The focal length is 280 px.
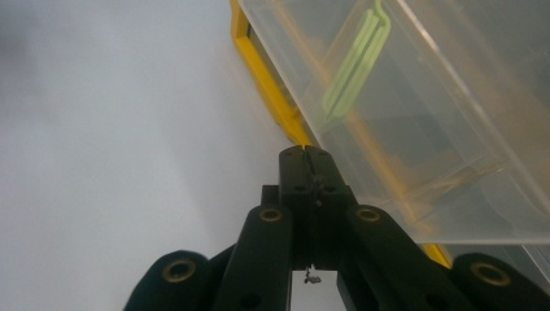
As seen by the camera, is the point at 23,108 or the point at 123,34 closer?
the point at 23,108

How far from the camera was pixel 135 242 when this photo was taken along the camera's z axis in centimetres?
27.2

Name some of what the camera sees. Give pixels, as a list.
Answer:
- clear plastic drawer [415,122]

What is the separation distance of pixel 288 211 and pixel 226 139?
25.7 cm

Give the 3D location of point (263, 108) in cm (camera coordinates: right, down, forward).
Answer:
(-1.3, -5.8, 34.7)

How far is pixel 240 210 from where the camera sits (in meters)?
0.302

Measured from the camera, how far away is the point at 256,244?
6.4 cm

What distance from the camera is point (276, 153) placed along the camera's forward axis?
332 millimetres

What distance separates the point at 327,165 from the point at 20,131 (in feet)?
1.079

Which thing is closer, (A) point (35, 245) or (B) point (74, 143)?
(A) point (35, 245)

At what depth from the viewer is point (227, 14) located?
381mm

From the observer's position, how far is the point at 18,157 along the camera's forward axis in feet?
0.901

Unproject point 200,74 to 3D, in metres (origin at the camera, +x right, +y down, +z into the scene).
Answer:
(-0.091, -0.098, 0.344)

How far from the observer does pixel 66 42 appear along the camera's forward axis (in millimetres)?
323

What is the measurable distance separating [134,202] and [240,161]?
11.7cm

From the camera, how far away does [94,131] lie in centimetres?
29.7

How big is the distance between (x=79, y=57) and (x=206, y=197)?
0.717ft

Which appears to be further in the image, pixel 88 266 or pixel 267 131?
pixel 267 131
